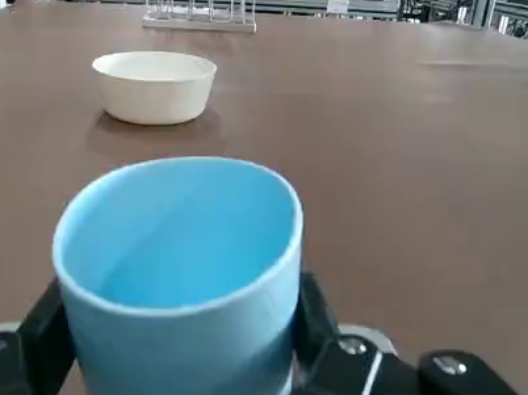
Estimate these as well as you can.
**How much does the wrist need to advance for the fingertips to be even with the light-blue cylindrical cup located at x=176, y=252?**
0.022 m

